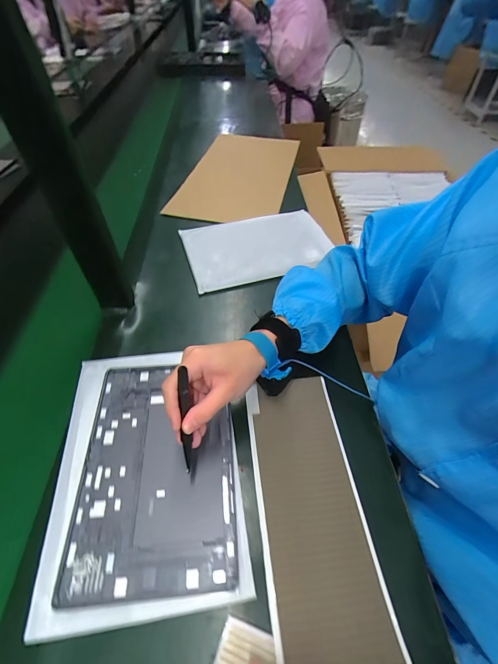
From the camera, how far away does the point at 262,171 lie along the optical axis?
1.11 metres

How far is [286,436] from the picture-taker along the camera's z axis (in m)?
0.43

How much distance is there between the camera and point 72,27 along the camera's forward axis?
176.6cm

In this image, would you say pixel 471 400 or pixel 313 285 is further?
pixel 313 285

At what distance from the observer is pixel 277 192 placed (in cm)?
124.7

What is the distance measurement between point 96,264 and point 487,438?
51.0 centimetres

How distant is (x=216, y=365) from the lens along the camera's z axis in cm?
32.6

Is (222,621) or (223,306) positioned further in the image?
(223,306)

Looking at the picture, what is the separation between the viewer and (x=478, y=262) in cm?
25.3

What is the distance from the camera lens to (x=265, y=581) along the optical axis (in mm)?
307

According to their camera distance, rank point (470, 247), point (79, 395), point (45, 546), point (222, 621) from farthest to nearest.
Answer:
1. point (79, 395)
2. point (45, 546)
3. point (222, 621)
4. point (470, 247)

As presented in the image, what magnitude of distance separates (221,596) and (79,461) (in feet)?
0.68

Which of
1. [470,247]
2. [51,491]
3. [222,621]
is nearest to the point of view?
[470,247]

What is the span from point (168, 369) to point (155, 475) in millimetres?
141

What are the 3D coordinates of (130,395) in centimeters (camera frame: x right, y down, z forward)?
(-15.7, 8.4, 42.3)

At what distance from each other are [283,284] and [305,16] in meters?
2.05

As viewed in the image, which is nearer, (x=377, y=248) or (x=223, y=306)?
(x=377, y=248)

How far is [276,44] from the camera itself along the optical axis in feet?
4.92

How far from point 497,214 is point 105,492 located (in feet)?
1.48

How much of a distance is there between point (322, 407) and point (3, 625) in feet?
1.26

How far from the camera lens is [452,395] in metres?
0.29

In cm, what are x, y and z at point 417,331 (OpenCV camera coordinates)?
(17.7, 0.0, 33.7)

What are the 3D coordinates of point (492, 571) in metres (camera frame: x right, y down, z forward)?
(0.180, 0.177, 0.237)
